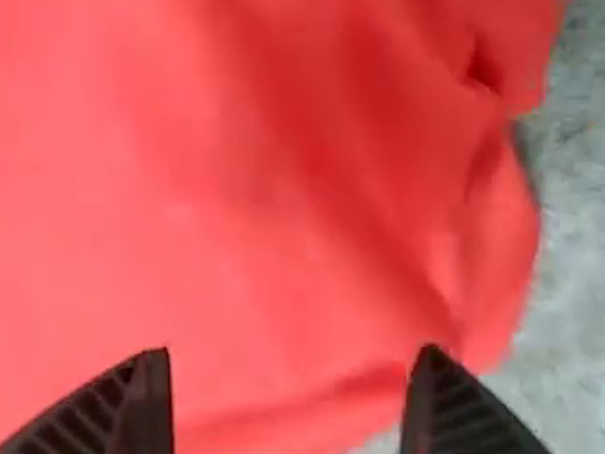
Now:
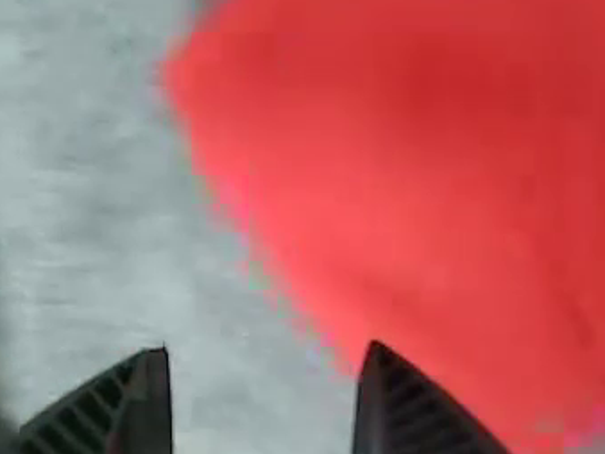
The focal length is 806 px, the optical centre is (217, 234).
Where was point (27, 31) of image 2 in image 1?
out of view
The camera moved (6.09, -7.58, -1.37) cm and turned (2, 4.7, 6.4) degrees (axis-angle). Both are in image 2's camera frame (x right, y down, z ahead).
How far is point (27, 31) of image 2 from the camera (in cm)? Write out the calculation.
Match in image 1: out of view, so can't triangulate
Estimated depth ~ 20.8 cm
